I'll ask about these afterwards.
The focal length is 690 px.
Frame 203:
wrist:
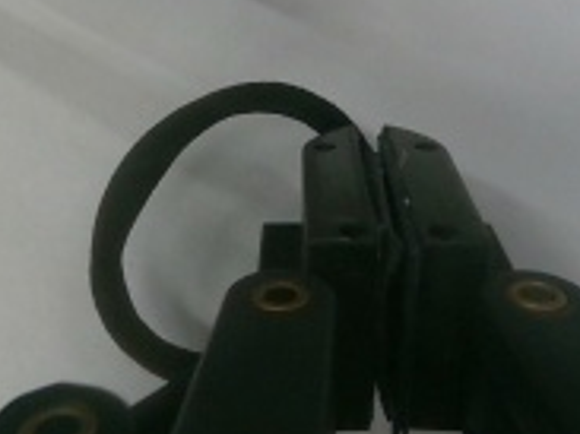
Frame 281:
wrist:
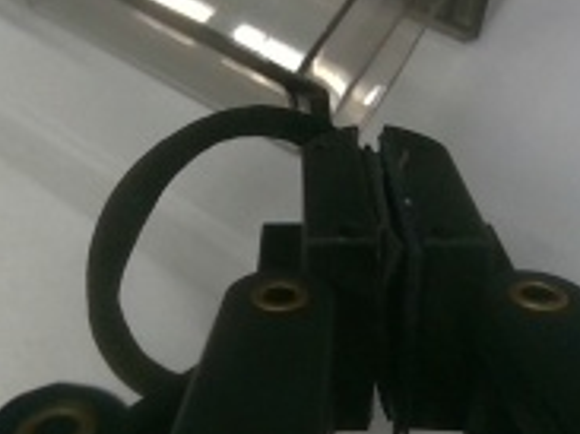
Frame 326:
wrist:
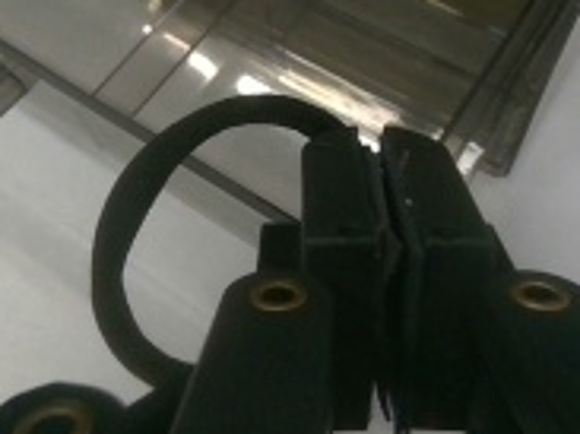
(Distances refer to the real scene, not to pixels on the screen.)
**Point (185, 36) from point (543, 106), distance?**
roughly 4.6 inches

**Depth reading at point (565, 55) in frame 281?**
7.1 inches or so.

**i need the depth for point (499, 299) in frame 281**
Roughly 2.9 inches.

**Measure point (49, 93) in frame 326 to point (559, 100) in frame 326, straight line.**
approx 5.9 inches

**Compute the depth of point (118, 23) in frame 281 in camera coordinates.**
5.2 inches, roughly.

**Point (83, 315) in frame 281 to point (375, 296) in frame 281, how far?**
4.0 inches

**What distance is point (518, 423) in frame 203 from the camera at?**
That's 2.5 inches.

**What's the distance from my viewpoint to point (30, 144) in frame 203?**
It's about 5.6 inches away.

